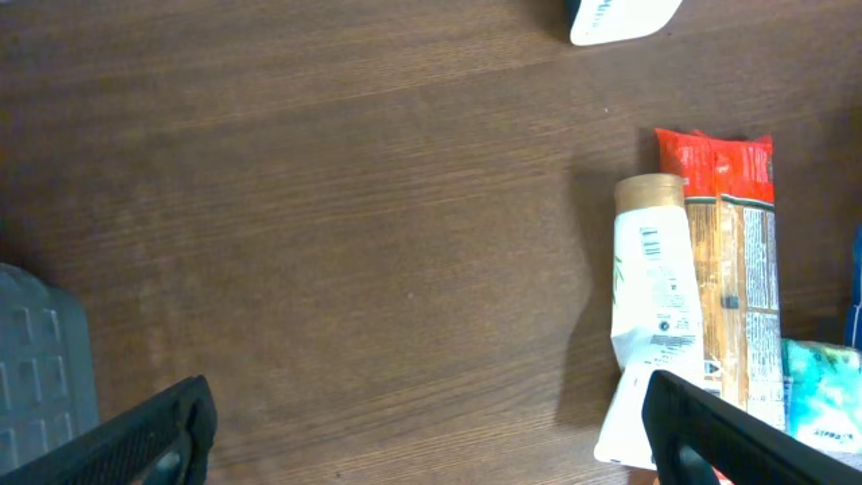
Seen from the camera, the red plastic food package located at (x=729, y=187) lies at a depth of 33 cm.
